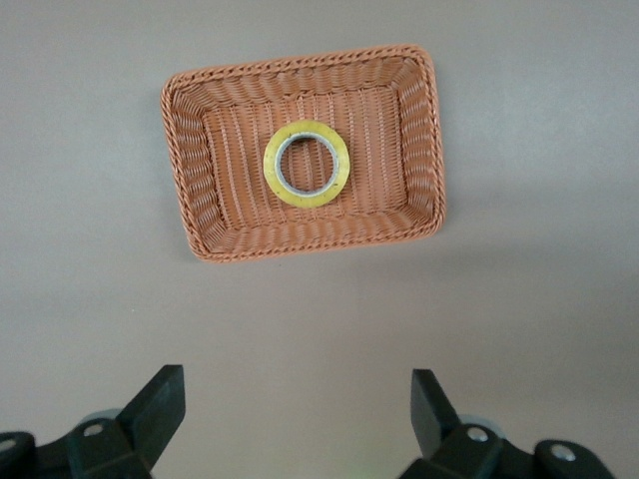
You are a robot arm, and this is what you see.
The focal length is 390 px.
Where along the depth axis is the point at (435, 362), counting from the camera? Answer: Its depth is about 0.619 m.
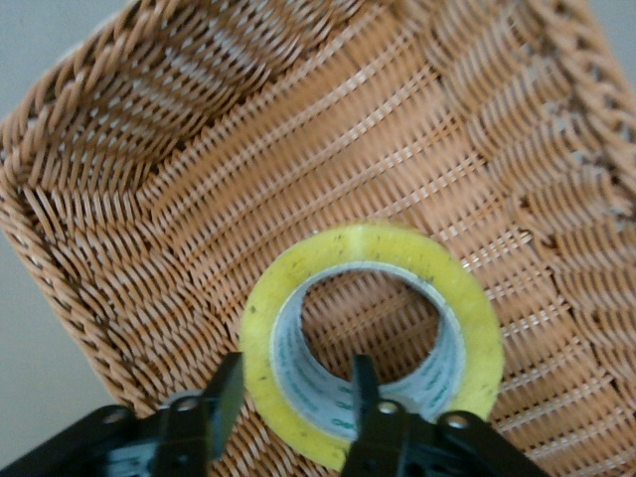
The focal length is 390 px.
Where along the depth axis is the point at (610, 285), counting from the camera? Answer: Its depth is about 0.170 m.
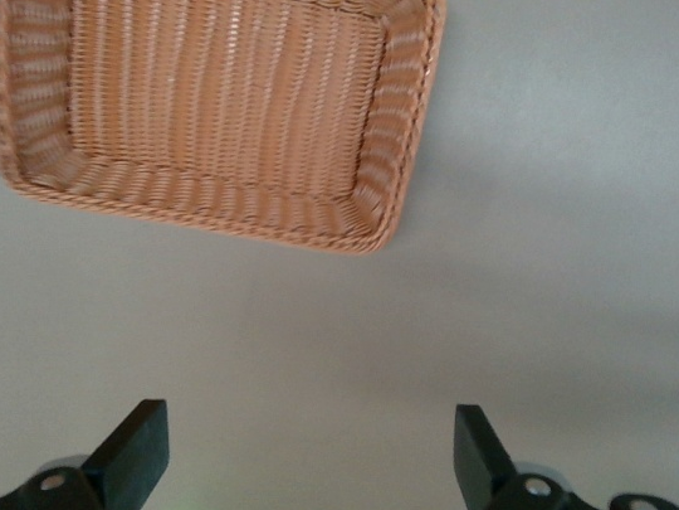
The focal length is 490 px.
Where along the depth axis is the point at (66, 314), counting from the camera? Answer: Its depth is about 0.512 m.
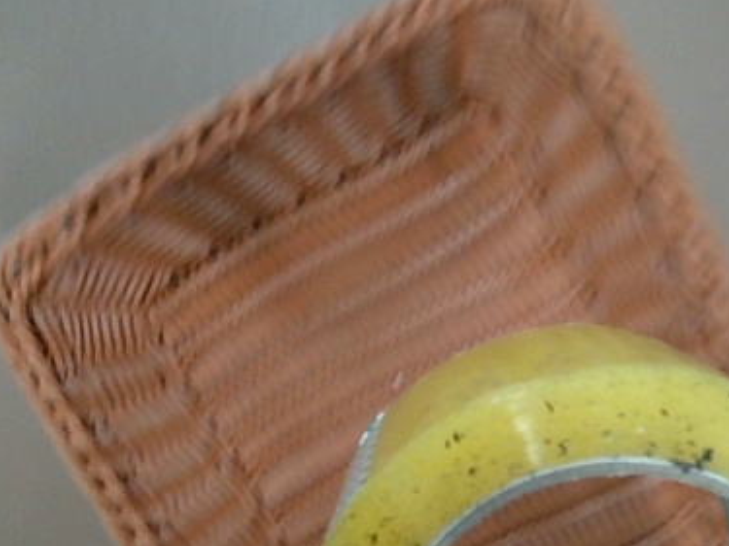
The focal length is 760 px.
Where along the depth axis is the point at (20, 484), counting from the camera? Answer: Its depth is about 0.347 m.
